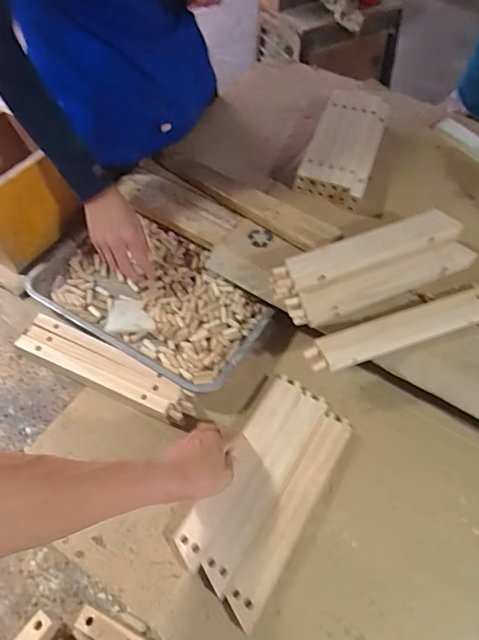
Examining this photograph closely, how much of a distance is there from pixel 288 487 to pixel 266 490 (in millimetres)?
29

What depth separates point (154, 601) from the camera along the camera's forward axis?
0.55m

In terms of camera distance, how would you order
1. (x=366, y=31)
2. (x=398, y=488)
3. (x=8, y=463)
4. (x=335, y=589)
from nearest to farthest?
(x=8, y=463), (x=335, y=589), (x=398, y=488), (x=366, y=31)

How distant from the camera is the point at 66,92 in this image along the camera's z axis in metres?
0.77

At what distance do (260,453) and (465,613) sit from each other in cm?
30.9

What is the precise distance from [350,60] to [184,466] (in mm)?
1786

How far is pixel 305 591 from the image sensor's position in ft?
1.81

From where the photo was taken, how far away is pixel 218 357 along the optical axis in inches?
28.29

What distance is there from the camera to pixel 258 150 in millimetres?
955

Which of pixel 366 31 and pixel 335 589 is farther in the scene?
pixel 366 31

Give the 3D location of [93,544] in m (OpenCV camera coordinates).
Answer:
(-0.188, 0.288, 0.578)

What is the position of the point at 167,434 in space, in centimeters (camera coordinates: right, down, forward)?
(-10.5, 16.8, 66.2)

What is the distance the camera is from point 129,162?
86.3 cm

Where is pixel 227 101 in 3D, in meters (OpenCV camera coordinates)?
(-0.026, -0.487, 1.009)

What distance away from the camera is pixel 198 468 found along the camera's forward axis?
20.03 inches

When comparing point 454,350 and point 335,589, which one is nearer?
point 335,589

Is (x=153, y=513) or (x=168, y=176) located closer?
(x=153, y=513)

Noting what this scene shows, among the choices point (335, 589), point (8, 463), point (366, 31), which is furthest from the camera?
point (366, 31)

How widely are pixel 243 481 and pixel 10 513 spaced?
1.032ft

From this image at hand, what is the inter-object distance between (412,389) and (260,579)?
34.8cm

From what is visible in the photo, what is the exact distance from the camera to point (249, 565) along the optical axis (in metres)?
0.55

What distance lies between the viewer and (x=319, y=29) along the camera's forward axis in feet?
5.44

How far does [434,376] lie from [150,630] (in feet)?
1.63
